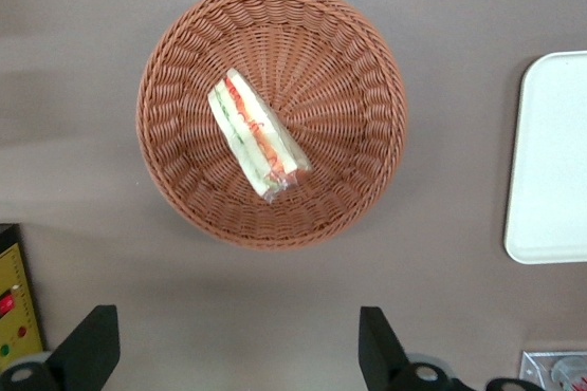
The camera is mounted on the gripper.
the round reddish-brown wicker basket how wide Answer: 11.3 inches.
I want to know how far the round reddish-brown wicker basket is from the camera. Answer: 18.2 inches.
